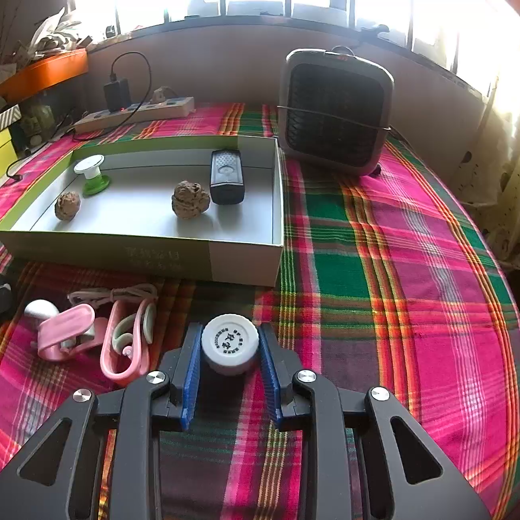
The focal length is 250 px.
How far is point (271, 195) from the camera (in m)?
0.203
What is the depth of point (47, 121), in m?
0.396
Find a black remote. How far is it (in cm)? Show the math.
Pixel: (226, 176)
Edge pixels: (210, 177), (243, 177)
Span in pixels = 243 - 210 = 33 px
True span ~ 2.6 cm
Depth = focal length * true span / span in pixels = 250 * 2.6 / 33 = 19.7 cm
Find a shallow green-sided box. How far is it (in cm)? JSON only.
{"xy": [149, 256], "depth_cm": 13.8}
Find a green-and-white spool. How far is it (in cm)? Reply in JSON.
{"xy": [91, 172], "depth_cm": 20.5}
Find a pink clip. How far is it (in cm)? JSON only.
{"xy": [63, 332], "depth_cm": 10.6}
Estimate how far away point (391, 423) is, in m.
0.052
